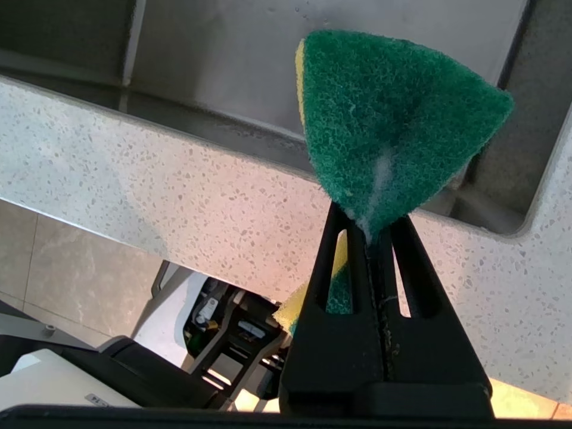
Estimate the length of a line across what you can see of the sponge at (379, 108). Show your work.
Physical span ≈ 4.6 cm
Edge pixels: (312, 165), (444, 54)
Apparent span = √((444 - 312)² + (165 - 54)²) = 172 px
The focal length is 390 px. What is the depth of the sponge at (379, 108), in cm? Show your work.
Depth = focal length × physical span / apparent span = 390 × 4.6 / 172 = 10.4 cm
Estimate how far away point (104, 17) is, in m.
0.46
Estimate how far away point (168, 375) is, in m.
0.46
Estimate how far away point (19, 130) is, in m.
0.32
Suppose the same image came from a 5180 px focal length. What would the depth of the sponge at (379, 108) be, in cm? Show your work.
Depth = focal length × physical span / apparent span = 5180 × 4.6 / 172 = 138.5 cm
